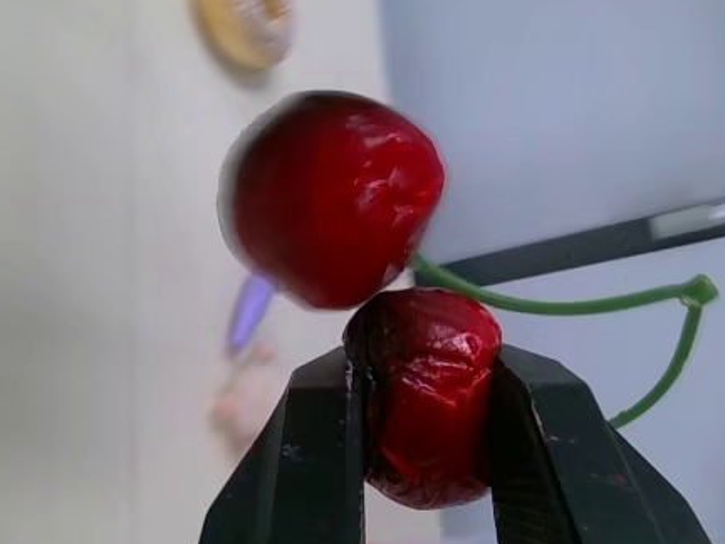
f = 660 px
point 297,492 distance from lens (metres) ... 0.063
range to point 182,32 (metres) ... 0.407
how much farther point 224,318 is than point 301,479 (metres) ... 0.312
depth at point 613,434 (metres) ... 0.071
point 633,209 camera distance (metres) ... 0.735
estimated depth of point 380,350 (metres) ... 0.086
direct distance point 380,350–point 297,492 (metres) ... 0.027
